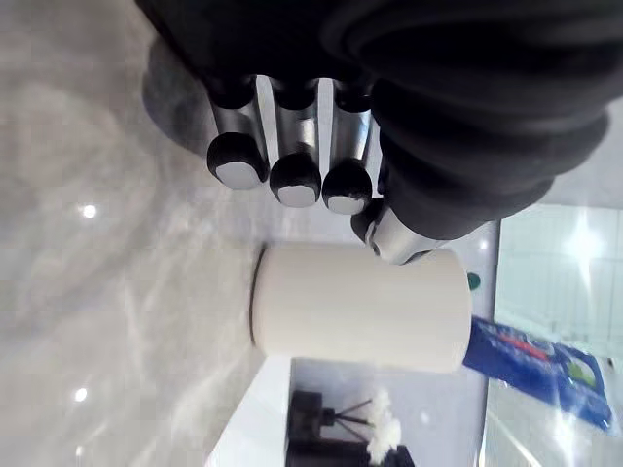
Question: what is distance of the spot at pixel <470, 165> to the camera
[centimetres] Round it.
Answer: 5 cm

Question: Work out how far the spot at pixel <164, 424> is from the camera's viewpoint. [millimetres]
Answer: 91 mm

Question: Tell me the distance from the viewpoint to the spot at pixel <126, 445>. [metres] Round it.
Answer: 0.07 m

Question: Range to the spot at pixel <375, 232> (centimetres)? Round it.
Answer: 10 cm

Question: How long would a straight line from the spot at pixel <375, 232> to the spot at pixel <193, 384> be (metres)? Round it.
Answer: 0.09 m

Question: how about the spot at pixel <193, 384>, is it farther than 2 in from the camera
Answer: Yes

